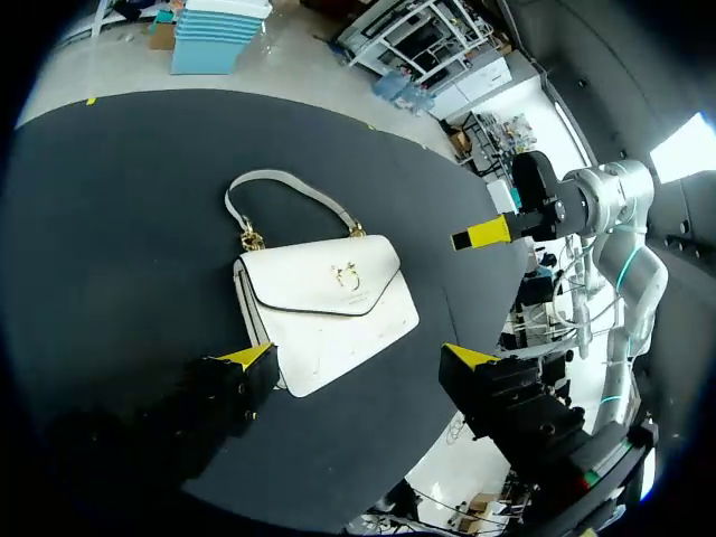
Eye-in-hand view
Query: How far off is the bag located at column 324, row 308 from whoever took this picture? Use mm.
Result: Estimated at 223 mm.
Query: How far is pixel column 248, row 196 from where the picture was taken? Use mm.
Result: About 259 mm.
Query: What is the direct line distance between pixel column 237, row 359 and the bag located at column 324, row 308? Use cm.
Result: Roughly 14.0 cm.
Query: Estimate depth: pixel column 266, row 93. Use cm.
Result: The camera is 133.3 cm from pixel column 266, row 93.
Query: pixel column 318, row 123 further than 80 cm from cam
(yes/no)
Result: no
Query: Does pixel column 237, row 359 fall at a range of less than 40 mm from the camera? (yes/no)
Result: no
